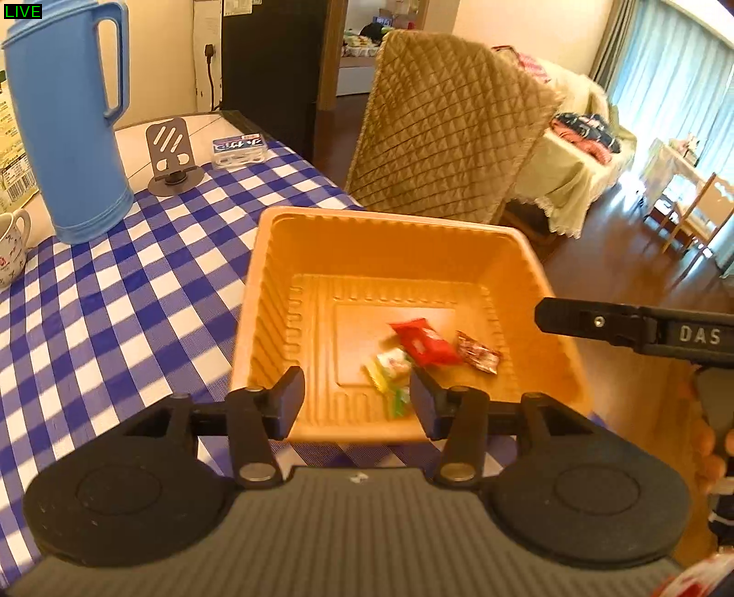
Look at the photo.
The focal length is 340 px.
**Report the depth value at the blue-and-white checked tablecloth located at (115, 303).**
0.3 m

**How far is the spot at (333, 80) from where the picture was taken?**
2.4 m

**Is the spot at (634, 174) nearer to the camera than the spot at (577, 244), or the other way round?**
The spot at (577, 244)

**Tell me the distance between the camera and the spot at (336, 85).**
2.5 m

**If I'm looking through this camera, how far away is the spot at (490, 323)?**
0.3 m

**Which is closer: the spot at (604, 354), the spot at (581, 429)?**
The spot at (581, 429)

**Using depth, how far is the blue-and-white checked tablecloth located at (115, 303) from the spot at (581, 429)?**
0.4 m

